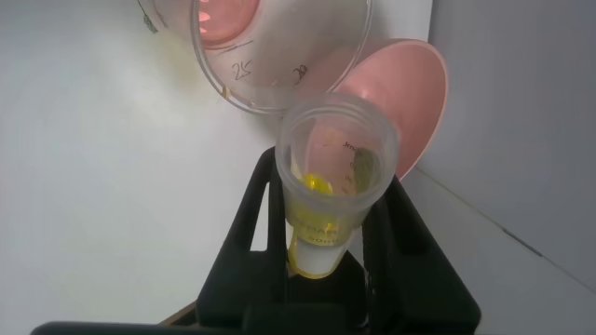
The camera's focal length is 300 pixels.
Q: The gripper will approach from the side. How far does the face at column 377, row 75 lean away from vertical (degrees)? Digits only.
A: 45
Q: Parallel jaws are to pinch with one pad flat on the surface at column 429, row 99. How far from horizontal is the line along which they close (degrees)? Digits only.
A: 18
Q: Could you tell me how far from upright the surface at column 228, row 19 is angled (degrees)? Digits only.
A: 90
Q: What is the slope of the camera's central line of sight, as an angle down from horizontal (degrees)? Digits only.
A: 41
